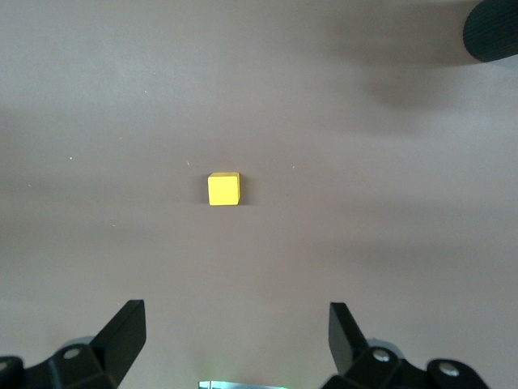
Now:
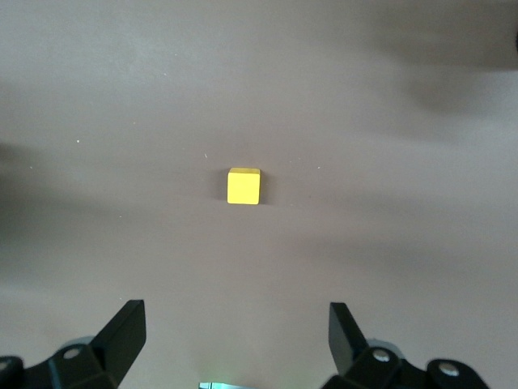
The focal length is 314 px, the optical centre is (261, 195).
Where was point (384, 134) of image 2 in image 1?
[351, 132]
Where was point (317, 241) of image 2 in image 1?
[298, 237]
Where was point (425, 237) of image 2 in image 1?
[400, 226]
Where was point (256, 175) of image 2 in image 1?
[235, 177]
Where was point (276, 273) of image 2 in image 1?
[262, 270]
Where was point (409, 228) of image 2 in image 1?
[385, 219]
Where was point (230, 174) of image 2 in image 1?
[210, 178]
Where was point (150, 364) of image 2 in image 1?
[151, 366]
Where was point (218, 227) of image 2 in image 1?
[204, 229]
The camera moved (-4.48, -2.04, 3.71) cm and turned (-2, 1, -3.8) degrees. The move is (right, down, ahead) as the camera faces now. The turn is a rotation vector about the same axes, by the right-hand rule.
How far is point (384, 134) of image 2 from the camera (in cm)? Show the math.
Same point in image 1: (351, 132)
Lens distortion: small
With the camera's turn undone = (351, 132) rotated by (2, -1, 3.8) degrees = (350, 127)
Parallax in x = 350 − 384 = -34 px
Pixels from centre = 350 − 261 = 89 px
Depth = (focal length × move right − pixels from centre × move ahead) ÷ parallax = (314 × (-4.48) − 89 × 3.71) ÷ (-34) = (-1406.72 − 330.19) ÷ (-34) = -1736.91 ÷ (-34) = 51.1 cm
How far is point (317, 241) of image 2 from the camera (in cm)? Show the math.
Same point in image 1: (298, 237)
Lens distortion: small
With the camera's turn undone = (298, 237) rotated by (2, -1, 3.8) degrees = (290, 228)
Parallax in x = 290 − 317 = -27 px
Pixels from centre = 290 − 261 = 29 px
Depth = (focal length × move right − pixels from centre × move ahead) ÷ parallax = (314 × (-4.48) − 29 × 3.71) ÷ (-27) = (-1406.72 − 107.59) ÷ (-27) = -1514.31 ÷ (-27) = 56.1 cm
